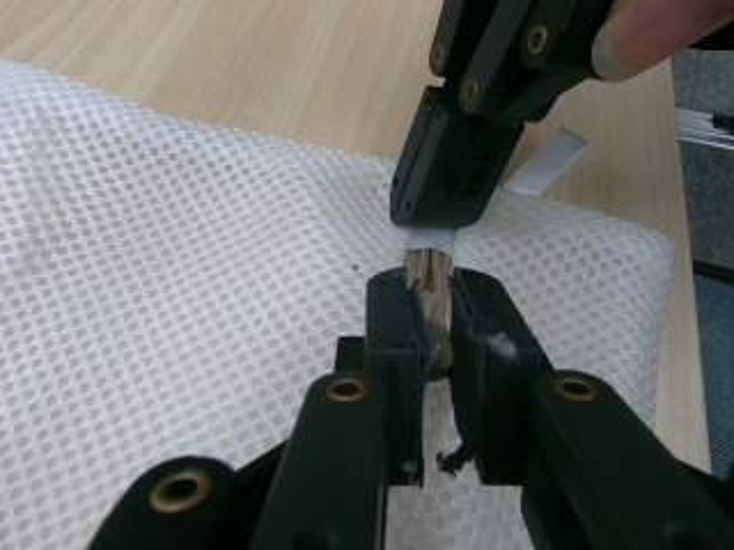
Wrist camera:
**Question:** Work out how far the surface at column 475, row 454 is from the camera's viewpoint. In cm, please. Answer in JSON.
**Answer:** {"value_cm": 8.0}

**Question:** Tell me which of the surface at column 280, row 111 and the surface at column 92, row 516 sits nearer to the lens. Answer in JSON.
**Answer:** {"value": "surface at column 92, row 516"}

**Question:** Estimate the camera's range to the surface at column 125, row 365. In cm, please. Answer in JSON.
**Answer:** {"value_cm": 13.2}

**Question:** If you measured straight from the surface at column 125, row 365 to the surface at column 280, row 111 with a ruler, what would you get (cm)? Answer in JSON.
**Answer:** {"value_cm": 10.0}

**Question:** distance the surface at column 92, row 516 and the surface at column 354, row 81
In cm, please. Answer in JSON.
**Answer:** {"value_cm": 15.9}

